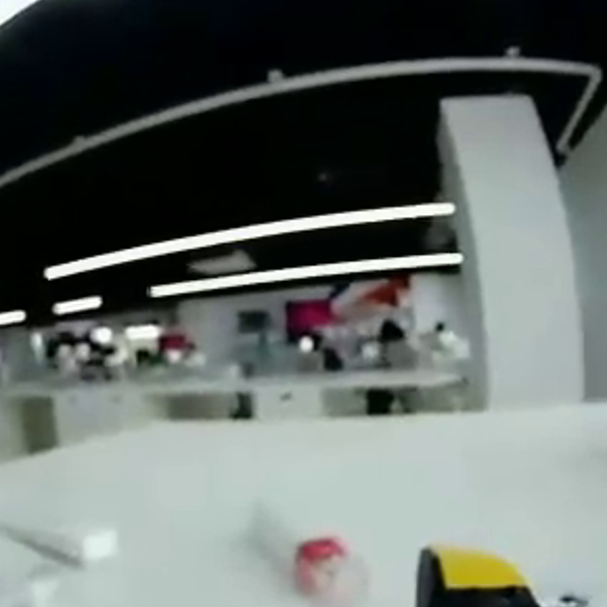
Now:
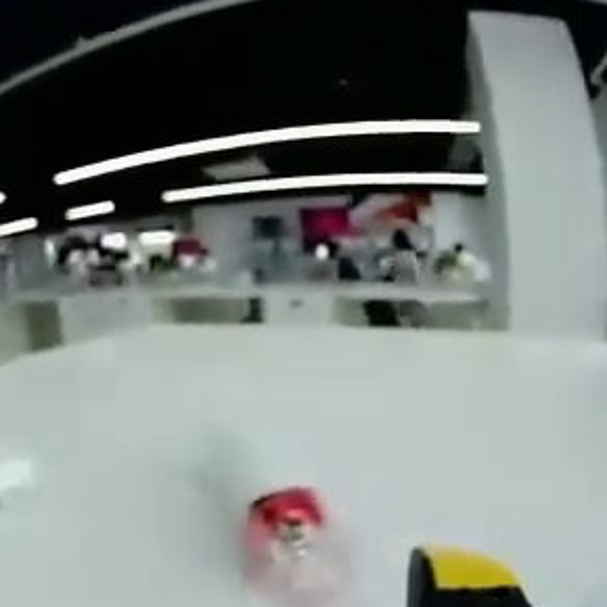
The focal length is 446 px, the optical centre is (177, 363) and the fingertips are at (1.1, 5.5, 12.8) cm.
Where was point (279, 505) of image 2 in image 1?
[315, 549]
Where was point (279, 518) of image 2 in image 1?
[315, 557]
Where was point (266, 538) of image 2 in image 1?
[309, 570]
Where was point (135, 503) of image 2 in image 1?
[203, 563]
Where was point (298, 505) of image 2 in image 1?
[331, 547]
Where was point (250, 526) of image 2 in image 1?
[297, 562]
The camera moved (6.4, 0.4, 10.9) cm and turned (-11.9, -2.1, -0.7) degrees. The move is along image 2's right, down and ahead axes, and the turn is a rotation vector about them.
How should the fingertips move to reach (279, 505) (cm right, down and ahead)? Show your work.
In image 1: (315, 549)
Lens distortion: too large to triangulate
Estimated depth ≈ 21.2 cm
Right of the camera ≈ 5.1 cm
Down from the camera ≈ 7.1 cm
From the fingertips = (right, down, depth) - fingertips = (5.1, 7.1, 21.2) - (1.1, 5.5, 12.8) = (4.0, 1.6, 8.4) cm
Is that point where the fingertips would close? no
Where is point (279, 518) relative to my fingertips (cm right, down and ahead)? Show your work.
In image 1: (315, 557)
Lens distortion: too large to triangulate
Estimated depth ≈ 20.4 cm
Right of the camera ≈ 5.0 cm
Down from the camera ≈ 7.5 cm
From the fingertips = (right, down, depth) - fingertips = (5.0, 7.5, 20.4) - (1.1, 5.5, 12.8) = (3.9, 2.0, 7.6) cm
Is that point where the fingertips would close? no
